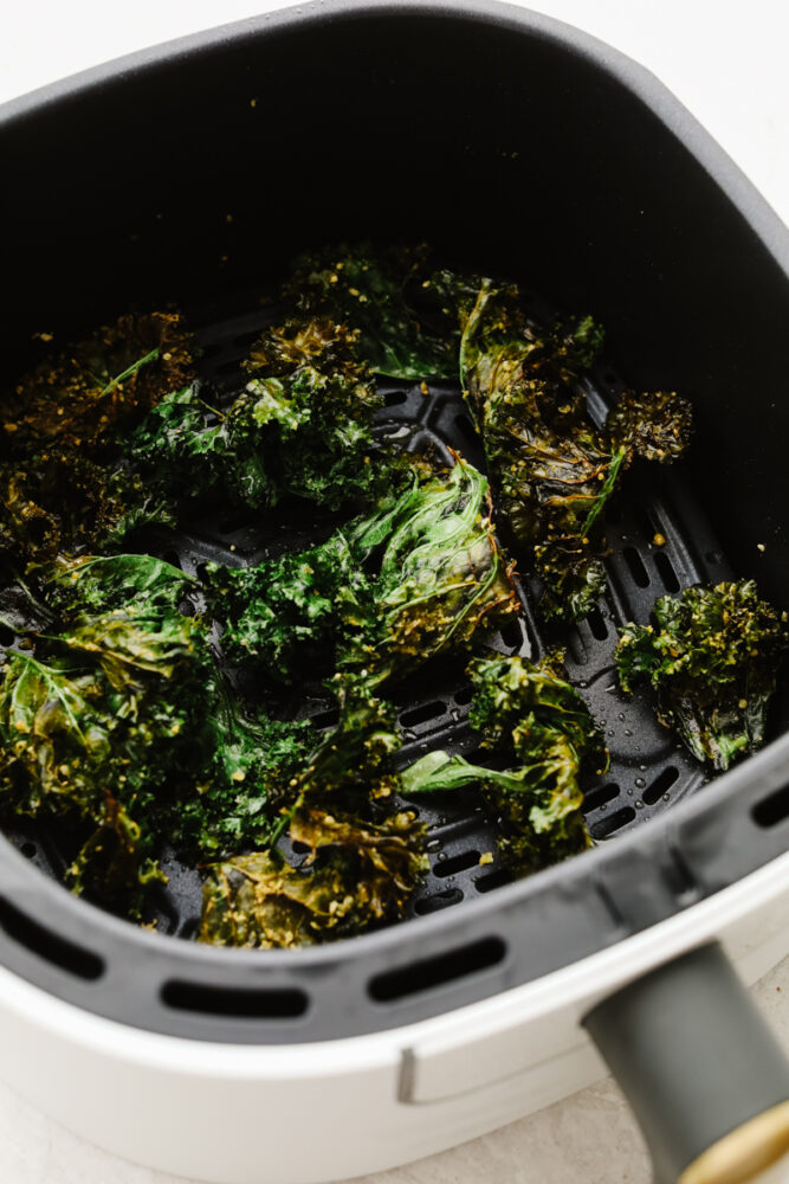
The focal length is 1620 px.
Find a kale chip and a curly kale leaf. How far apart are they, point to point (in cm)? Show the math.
Kale chip: pixel (532, 757), depth: about 44.6 cm
Curly kale leaf: pixel (553, 436), depth: about 48.8 cm
Gap across the image: about 9.2 cm
Depth gap = 48.8 - 44.6 = 4.2 cm
Total distance = sqrt(gap across the image^2 + depth gap^2) = sqrt(9.2^2 + 4.2^2) = 10.1 cm
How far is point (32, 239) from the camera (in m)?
0.477
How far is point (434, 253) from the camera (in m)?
0.528
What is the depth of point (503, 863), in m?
0.453
